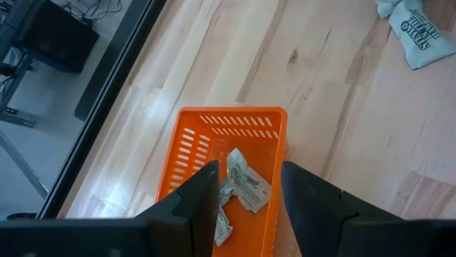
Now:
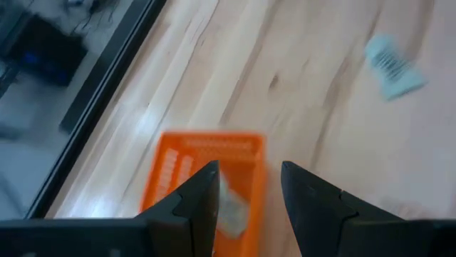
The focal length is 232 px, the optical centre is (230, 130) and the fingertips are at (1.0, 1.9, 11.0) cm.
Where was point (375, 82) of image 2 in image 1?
[400, 52]
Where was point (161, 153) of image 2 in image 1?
[178, 132]
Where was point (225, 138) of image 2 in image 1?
[243, 114]
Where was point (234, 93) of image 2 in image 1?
[251, 70]
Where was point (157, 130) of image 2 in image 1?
[171, 114]
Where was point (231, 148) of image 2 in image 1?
[250, 124]
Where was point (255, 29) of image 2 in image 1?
[273, 2]
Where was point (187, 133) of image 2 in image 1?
[204, 110]
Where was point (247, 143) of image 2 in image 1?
[267, 119]
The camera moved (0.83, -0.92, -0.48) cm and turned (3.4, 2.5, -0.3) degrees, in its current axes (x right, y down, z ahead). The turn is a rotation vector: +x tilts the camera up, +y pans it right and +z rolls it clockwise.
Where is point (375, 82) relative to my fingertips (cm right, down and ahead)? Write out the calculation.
In image 1: (400, 52)
Lens distortion: small, but there's too little parallax to triangulate reliably
Estimated depth ~ 22.1 cm
Right of the camera ~ 14.0 cm
Down from the camera ~ -4.6 cm
From the fingertips = (right, down, depth) - fingertips = (14.0, -4.6, 22.1) - (1.0, 1.9, 11.0) = (13.0, -6.5, 11.1) cm
Would closing now pinch that exact spot? no
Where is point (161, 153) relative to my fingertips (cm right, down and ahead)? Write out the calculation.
In image 1: (178, 132)
Lens distortion: small
With the camera's turn undone = (178, 132) rotated by (-3.4, -2.5, 0.3) degrees = (167, 146)
Shift in y = 146 - 153 = -7 px, too small to triangulate
Estimated depth ~ 23.2 cm
Right of the camera = (x - centre x) * depth / focal length = (161 - 230) * 23.2 / 232 = -6.9 cm
Down from the camera = (y - centre y) * depth / focal length = (153 - 130) * 23.2 / 232 = 2.3 cm
From the fingertips = (right, down, depth) - fingertips = (-6.9, 2.3, 23.2) - (1.0, 1.9, 11.0) = (-7.9, 0.4, 12.2) cm
Would closing now pinch that exact spot? no
